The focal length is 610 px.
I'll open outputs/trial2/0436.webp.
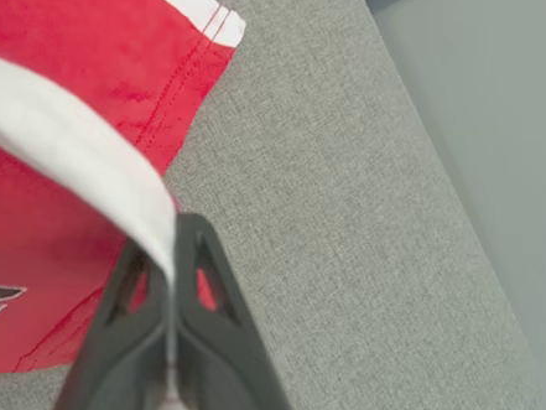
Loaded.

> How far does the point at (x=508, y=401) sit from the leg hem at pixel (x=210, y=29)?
10.6 inches.
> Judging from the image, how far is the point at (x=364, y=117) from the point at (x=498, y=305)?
5.5 inches.
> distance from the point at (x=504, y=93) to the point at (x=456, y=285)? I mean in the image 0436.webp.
12.6 inches.
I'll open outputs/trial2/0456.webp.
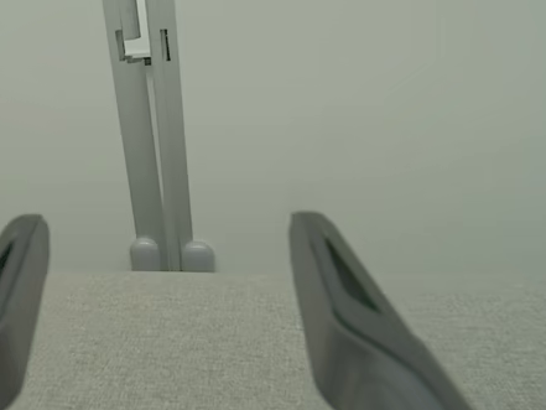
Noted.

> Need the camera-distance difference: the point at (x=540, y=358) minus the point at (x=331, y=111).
-13.2 inches.
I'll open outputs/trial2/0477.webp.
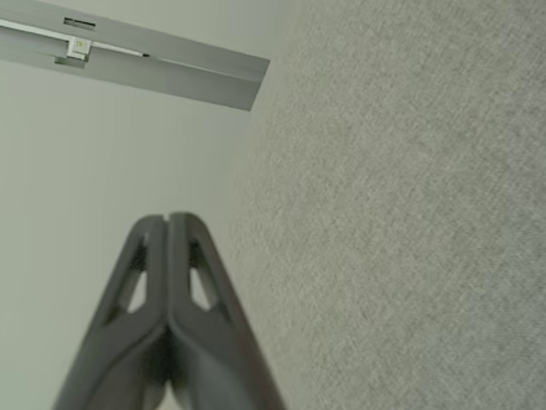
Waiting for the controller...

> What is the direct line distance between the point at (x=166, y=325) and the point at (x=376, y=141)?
7.1 inches.
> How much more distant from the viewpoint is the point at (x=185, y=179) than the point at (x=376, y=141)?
23.3 inches.
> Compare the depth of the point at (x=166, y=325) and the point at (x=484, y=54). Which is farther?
The point at (x=484, y=54).
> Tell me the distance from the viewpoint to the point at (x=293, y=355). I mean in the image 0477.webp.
10.9 inches.
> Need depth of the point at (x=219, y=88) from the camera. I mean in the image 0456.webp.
27.1 inches.
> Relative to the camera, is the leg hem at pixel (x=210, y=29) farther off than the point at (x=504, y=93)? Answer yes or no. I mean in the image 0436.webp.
No.
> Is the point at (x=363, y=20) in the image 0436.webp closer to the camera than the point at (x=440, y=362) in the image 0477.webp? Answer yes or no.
No.
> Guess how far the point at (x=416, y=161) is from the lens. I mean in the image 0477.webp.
9.0 inches.
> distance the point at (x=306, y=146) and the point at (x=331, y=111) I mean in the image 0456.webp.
1.9 inches.
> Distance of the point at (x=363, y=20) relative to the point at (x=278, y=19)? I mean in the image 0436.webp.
2.4 inches.
